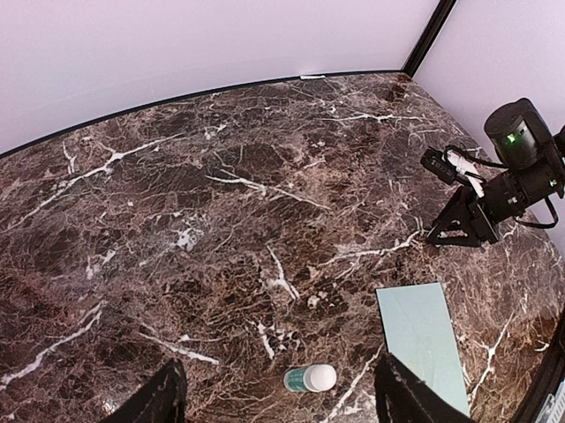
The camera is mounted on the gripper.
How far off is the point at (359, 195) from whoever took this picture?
43.0 cm.
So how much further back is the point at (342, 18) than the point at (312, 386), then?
31.5 cm.
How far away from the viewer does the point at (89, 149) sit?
36.9 cm.
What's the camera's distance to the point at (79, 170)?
34.8 cm.
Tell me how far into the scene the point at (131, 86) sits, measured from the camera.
41.6 cm.
